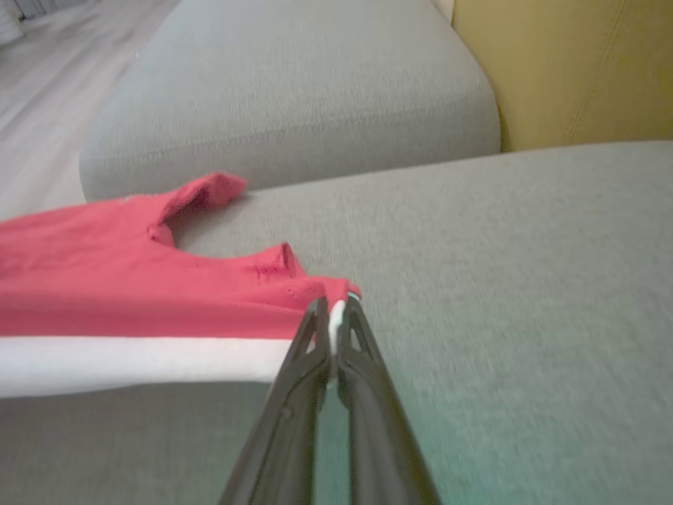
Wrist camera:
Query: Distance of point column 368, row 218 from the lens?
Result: I'd say 237 millimetres.
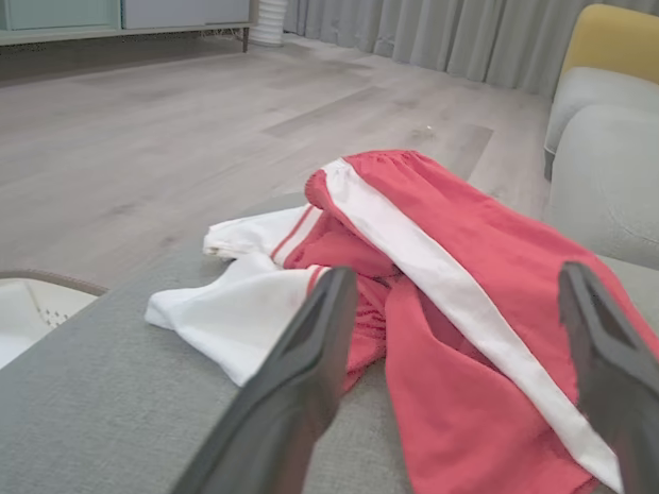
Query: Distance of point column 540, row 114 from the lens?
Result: I'd say 2904 millimetres.
